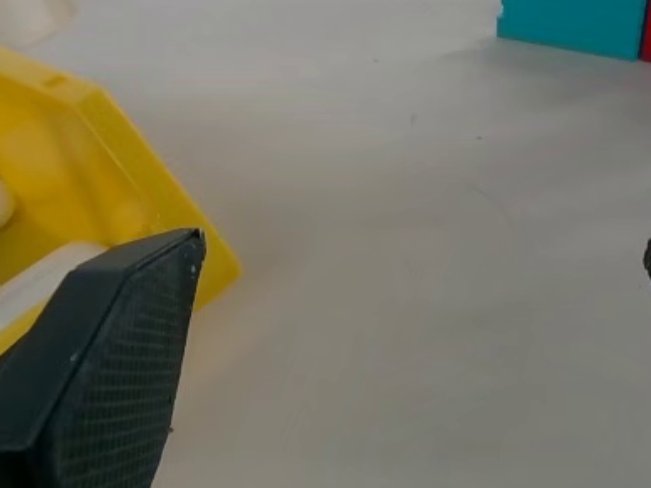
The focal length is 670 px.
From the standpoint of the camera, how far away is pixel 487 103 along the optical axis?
0.313 m

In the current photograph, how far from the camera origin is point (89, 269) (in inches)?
3.18

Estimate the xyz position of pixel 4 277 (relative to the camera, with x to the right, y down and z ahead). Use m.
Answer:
(-0.122, 0.013, 0.263)

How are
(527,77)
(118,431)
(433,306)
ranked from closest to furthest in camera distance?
(118,431)
(433,306)
(527,77)

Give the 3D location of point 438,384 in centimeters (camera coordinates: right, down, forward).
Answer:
(3.4, 4.1, 19.5)

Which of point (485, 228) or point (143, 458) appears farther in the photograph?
point (485, 228)

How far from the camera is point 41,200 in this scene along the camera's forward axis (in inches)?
10.54

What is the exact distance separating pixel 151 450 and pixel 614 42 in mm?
317

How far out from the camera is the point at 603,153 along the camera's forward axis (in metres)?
0.267

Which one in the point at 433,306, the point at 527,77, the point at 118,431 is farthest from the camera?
the point at 527,77

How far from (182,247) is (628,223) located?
0.191 m

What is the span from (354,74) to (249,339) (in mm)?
187

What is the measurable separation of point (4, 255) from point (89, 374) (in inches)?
9.01

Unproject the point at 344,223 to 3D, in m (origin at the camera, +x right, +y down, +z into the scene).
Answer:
(0.008, -0.008, 0.260)

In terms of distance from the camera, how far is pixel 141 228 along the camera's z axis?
0.220 m

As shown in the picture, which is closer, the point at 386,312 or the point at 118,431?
the point at 118,431

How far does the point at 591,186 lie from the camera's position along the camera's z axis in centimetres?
25.1

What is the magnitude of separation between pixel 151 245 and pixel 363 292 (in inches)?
5.73

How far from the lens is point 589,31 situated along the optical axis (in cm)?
32.5

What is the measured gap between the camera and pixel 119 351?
72 mm

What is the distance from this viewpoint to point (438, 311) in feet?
0.710
